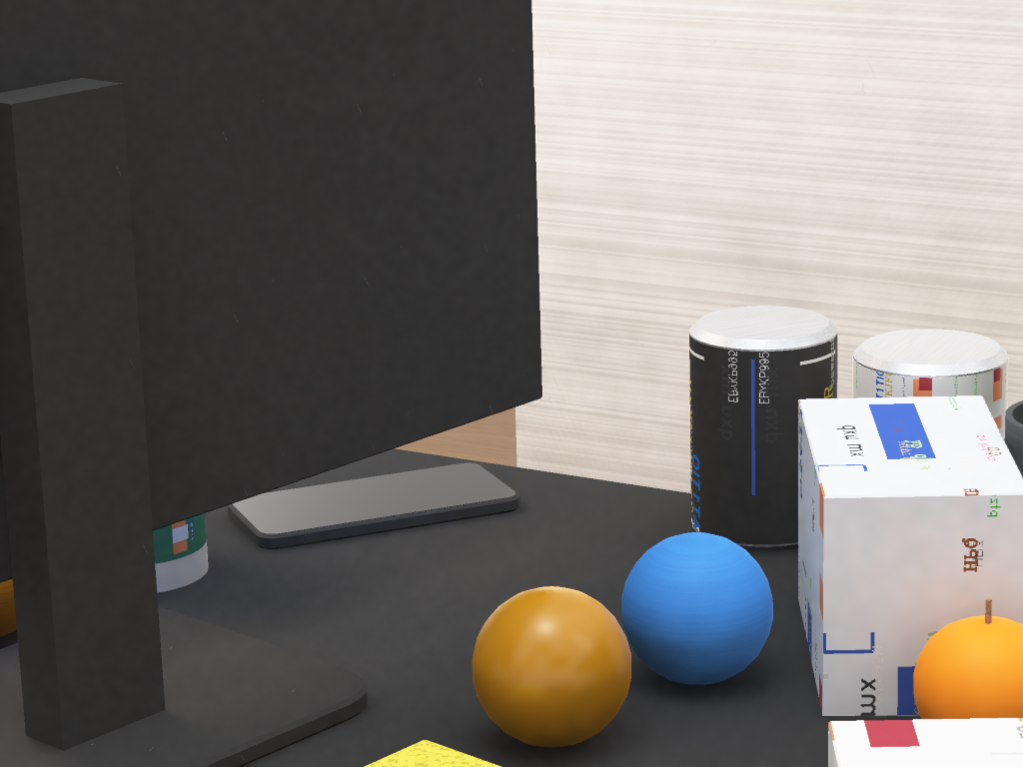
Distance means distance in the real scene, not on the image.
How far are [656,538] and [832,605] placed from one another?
248 mm

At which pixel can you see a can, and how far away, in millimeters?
[753,417], 1333 millimeters

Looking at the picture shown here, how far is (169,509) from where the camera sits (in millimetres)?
1176

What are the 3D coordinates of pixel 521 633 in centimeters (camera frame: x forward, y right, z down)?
(110.3, 0.4, 10.2)

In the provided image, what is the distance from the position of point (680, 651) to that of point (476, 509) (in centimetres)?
27.5

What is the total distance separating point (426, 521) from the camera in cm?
140.7

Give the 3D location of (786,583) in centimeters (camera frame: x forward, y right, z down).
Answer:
(131.1, 13.3, 9.7)

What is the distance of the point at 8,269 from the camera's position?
1.069 m

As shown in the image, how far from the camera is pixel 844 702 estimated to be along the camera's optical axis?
115.1 centimetres

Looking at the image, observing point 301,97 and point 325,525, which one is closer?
point 301,97

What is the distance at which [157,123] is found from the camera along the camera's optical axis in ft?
3.721

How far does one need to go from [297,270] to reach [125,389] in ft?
0.419

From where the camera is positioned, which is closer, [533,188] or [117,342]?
[117,342]

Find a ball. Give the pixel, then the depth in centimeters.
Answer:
(696,608), 115.6 centimeters

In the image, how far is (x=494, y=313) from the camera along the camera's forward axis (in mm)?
1311

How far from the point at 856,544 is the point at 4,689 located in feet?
1.232

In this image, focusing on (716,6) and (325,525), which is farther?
(716,6)

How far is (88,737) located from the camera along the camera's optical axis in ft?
3.699

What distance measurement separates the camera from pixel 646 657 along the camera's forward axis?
3.858 feet
